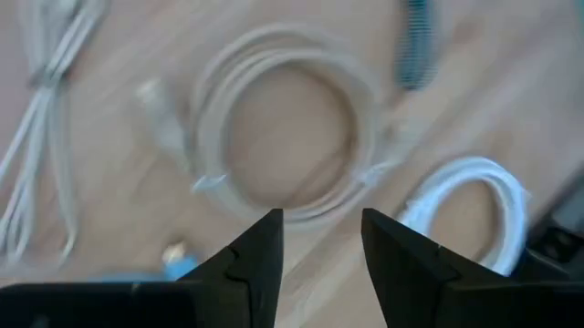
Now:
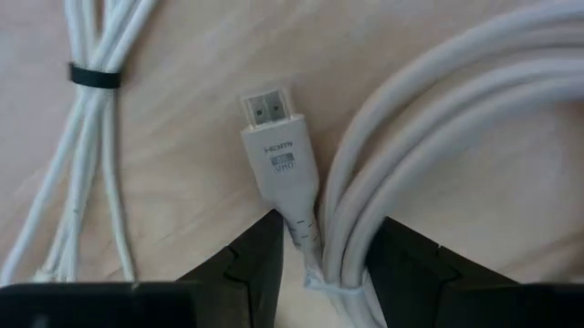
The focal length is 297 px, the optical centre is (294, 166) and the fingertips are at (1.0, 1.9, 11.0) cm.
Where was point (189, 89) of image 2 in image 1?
[113, 82]
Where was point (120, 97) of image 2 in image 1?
[68, 91]
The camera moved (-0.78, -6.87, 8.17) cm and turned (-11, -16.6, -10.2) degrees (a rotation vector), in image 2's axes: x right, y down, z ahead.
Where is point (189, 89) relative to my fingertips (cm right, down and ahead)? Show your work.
In image 1: (113, 82)
Lens distortion: small
Corrected for the turn = (113, 82) rotated by (11, 16.6, 10.2) degrees = (227, 7)
Shift in y = 7 - 89 = -82 px
Pixels from centre = 7 - 166 = -159 px
Depth = (focal length * move down - pixels from centre * move ahead) / shift = (297 * (-6.87) - (-159) * 8.17) / (-82) = (-2040.39 - (-1299.03)) / (-82) = -741.36 / (-82) = 9.0 cm
Right of the camera = (x - centre x) * depth / focal length = (189 - 294) * 9.0 / 297 = -3.2 cm
Down from the camera = (y - centre y) * depth / focal length = (89 - 166) * 9.0 / 297 = -2.3 cm
Offset = (right, down, depth) - fingertips = (-3.2, -2.3, 9.0) - (1.0, 1.9, 11.0) = (-4.2, -4.2, -2.0) cm
Between the fingers? no
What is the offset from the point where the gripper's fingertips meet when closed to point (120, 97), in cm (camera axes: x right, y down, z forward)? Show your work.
In image 1: (68, 91)
Lens distortion: small
Corrected for the turn = (68, 91) rotated by (11, 16.6, 10.2) degrees = (190, 14)
Shift in y = 14 - 97 = -83 px
Pixels from centre = 14 - 166 = -152 px
Depth = (focal length * move down - pixels from centre * move ahead) / shift = (297 * (-6.87) - (-152) * 8.17) / (-83) = (-2040.39 - (-1241.84)) / (-83) = -798.55 / (-83) = 9.6 cm
Right of the camera = (x - centre x) * depth / focal length = (120 - 294) * 9.6 / 297 = -5.6 cm
Down from the camera = (y - centre y) * depth / focal length = (97 - 166) * 9.6 / 297 = -2.2 cm
Offset = (right, down, depth) - fingertips = (-5.6, -2.2, 9.6) - (1.0, 1.9, 11.0) = (-6.6, -4.1, -1.4) cm
Between the fingers? no
